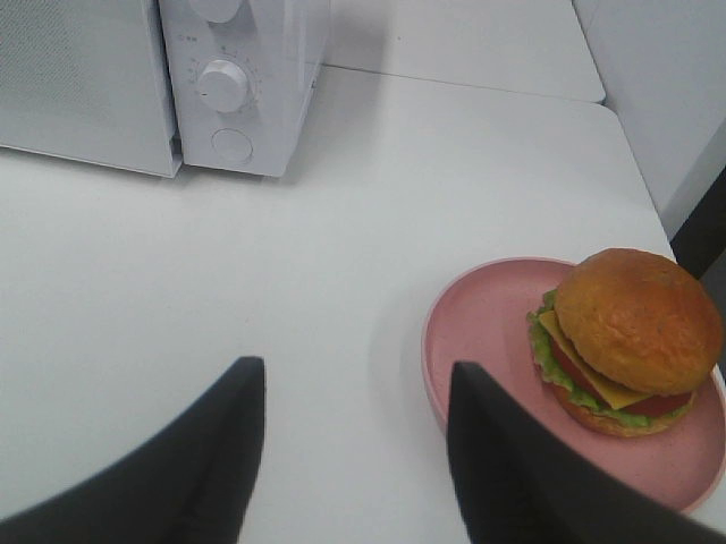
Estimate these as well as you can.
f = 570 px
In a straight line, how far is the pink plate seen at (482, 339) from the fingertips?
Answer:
30.7 centimetres
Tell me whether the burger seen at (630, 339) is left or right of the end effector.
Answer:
right
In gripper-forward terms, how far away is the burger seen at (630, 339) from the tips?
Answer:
18.9 centimetres
